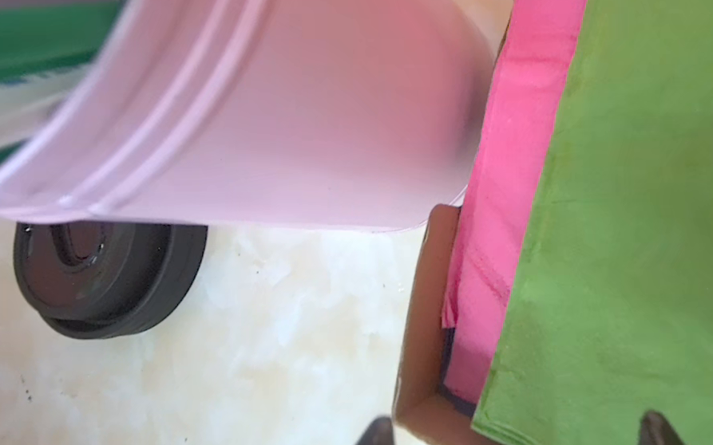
point column 600, row 89-to-point column 457, row 348 depth gap:
3.0 cm
point column 473, row 281-to-point column 9, row 262 depth gap:
16.9 cm
point column 32, row 204-to-point column 63, row 370 depth gap:
21.7 cm
point-to-point distance point column 473, row 281–point column 457, row 348:
2.1 cm
